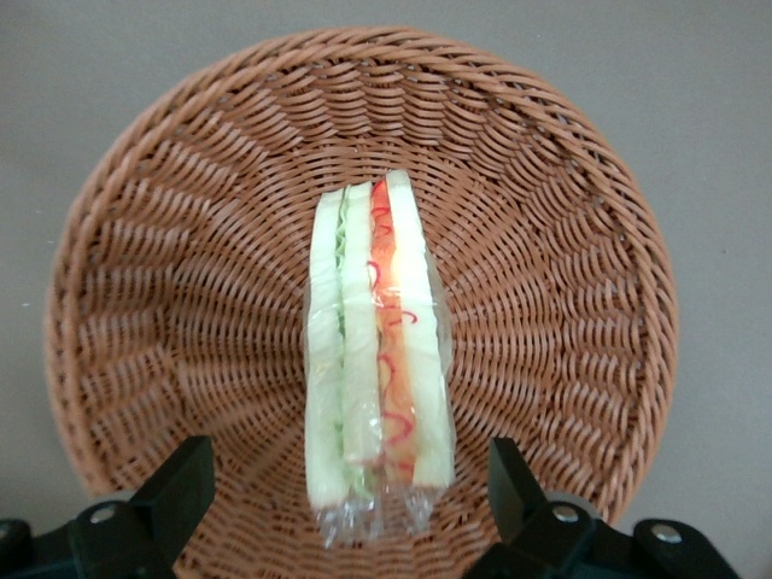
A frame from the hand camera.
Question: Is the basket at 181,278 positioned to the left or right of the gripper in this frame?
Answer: I'd say left.

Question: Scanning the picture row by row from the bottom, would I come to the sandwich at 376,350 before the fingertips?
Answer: No.

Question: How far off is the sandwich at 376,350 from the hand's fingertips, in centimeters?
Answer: The gap is 3.5 cm.

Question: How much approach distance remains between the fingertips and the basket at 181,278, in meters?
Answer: 0.102 m forward.

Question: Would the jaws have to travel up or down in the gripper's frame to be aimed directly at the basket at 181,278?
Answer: You'd move up.

